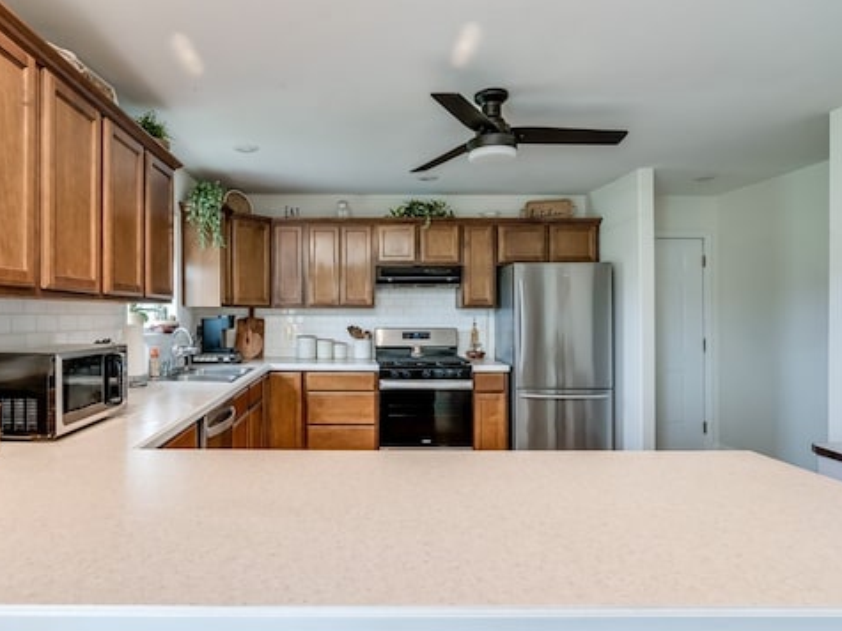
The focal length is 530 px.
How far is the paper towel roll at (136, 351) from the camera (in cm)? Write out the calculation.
Edge pixels: (134, 324), (140, 383)
Physical size ≈ 31.7 cm
Apparent size = √((140 − 134)² + (383 − 324)²) = 59 px
Distance = focal length × physical size / apparent size = 530 × 31.7 / 59 = 284.8 cm
